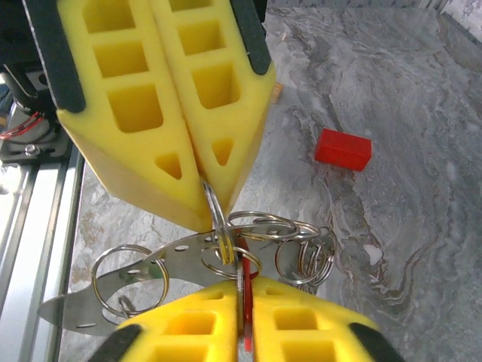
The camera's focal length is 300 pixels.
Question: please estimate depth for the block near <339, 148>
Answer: The block near <339, 148> sits about 34.2 cm away.

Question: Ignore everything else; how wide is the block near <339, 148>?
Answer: 3.9 cm or so.

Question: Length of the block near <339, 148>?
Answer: It's about 6.2 cm long.

